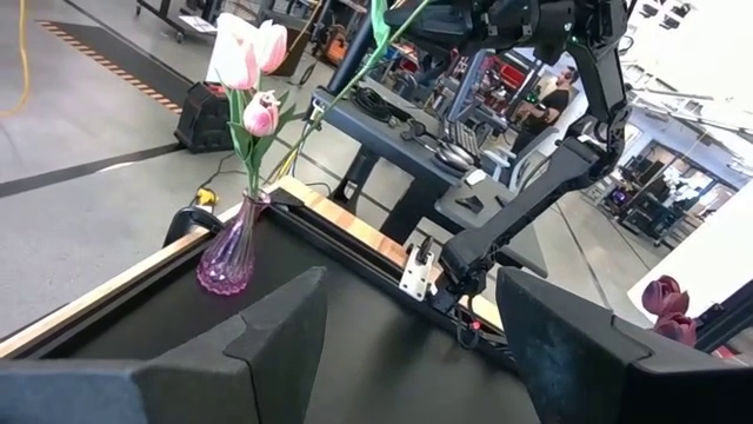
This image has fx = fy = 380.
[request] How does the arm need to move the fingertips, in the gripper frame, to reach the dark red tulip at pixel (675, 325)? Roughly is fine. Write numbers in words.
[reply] Right: ten inches, then down: six inches, then forward: eight inches.
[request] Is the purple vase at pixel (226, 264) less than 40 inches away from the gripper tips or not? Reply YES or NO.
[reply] YES.
